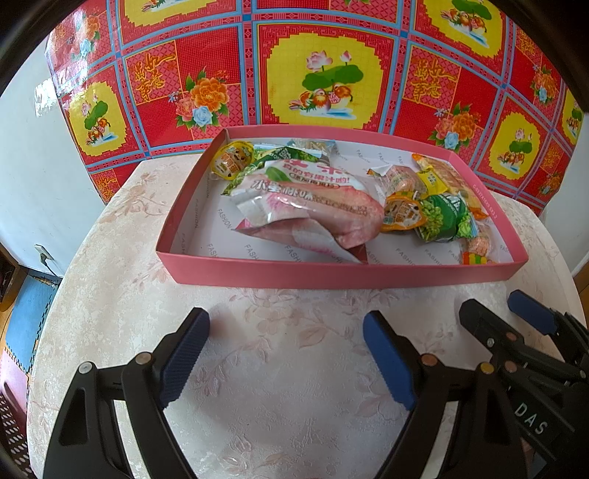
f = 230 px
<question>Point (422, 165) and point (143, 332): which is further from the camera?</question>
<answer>Point (422, 165), it's more distant.</answer>
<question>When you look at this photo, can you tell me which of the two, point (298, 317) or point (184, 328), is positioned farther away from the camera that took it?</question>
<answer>Farther: point (298, 317)</answer>
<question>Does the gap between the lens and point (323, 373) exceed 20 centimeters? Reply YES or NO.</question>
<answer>NO.</answer>
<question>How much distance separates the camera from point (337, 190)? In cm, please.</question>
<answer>Approximately 10.8 centimeters.</answer>
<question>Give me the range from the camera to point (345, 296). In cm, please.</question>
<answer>Looks like 12.8 centimeters.</answer>
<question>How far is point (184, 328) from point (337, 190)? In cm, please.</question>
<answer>They're about 9.7 centimeters apart.</answer>
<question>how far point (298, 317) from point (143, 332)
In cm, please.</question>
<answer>About 9.5 centimeters apart.</answer>
